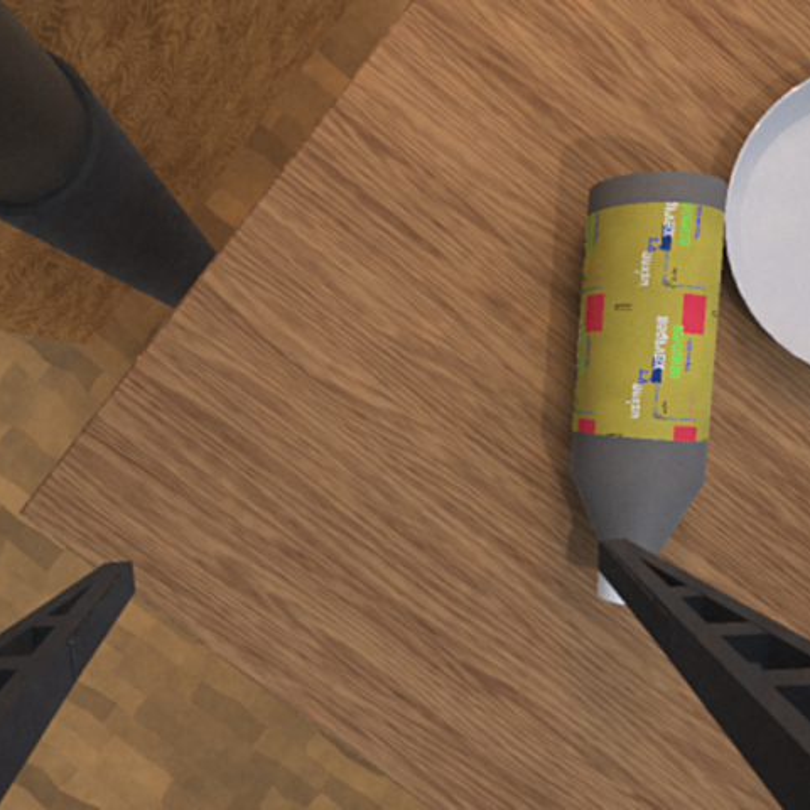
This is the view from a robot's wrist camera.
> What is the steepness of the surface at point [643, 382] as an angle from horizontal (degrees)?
24
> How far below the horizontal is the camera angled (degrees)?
83
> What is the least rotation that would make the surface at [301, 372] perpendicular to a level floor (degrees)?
90
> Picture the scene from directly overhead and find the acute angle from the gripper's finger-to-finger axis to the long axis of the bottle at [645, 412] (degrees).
84
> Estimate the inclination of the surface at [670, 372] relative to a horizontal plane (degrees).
3
